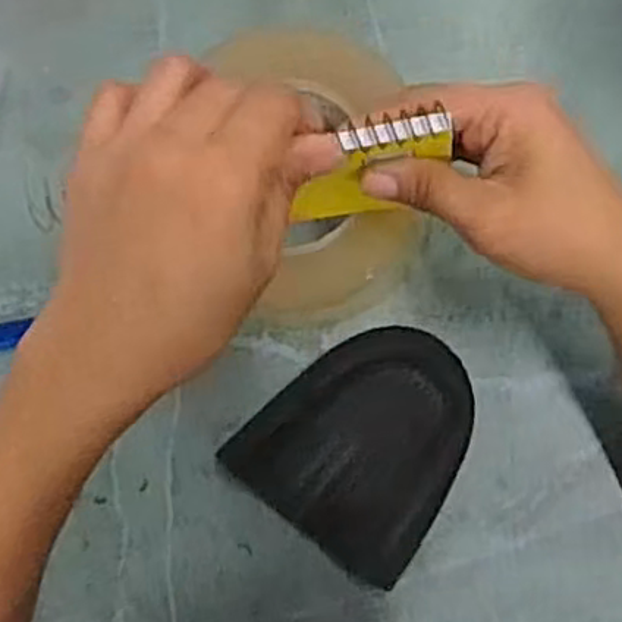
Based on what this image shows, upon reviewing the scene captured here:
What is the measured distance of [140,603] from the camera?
45.7cm

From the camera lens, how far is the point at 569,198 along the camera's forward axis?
33.3cm

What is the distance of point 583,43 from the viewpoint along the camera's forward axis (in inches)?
17.96

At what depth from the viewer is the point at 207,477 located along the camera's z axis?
0.460 m

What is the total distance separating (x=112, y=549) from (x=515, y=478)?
0.203 meters

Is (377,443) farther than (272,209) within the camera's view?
Yes

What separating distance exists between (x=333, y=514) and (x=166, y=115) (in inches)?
8.48

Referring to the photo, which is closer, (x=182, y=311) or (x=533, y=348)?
(x=182, y=311)

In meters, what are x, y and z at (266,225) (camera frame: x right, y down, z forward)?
(-0.015, -0.028, 0.309)

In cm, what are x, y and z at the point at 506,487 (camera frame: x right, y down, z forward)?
(9.4, 8.4, 43.5)

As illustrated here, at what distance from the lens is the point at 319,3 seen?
481mm

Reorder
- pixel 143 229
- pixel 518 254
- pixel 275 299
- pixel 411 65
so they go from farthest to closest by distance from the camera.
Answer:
1. pixel 411 65
2. pixel 275 299
3. pixel 518 254
4. pixel 143 229

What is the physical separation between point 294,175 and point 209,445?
7.36 inches

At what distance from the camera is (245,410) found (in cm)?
46.3

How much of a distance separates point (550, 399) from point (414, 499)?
8.1 cm

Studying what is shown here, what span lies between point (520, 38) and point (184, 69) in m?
0.209

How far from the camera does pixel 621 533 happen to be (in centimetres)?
42.5

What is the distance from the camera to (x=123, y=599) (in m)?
0.458

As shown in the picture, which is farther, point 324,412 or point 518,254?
point 324,412

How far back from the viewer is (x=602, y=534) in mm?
426

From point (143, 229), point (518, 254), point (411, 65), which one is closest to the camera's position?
point (143, 229)

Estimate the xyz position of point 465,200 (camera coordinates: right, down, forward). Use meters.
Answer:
(0.057, -0.041, 0.346)

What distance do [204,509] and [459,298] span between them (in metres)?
0.164
